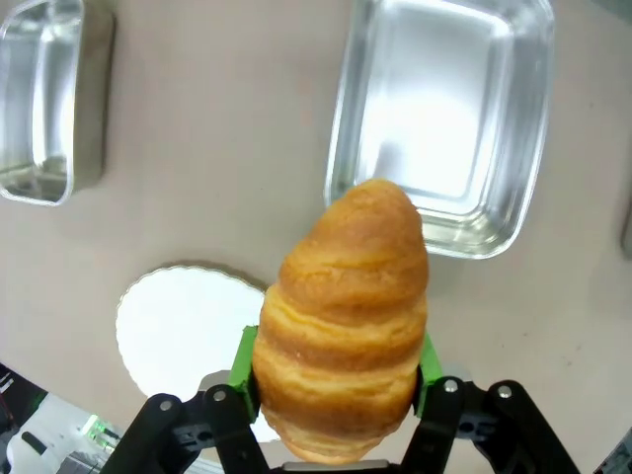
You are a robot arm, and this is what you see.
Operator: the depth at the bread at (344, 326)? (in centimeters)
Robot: 9.7 centimeters
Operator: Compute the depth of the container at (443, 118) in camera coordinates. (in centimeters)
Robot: 23.6 centimeters
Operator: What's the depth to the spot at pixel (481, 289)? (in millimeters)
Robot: 278 millimeters
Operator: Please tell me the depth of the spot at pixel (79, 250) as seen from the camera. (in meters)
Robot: 0.322 meters
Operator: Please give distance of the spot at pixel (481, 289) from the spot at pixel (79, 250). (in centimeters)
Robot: 39.6 centimeters
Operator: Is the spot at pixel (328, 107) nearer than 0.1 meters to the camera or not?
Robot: no
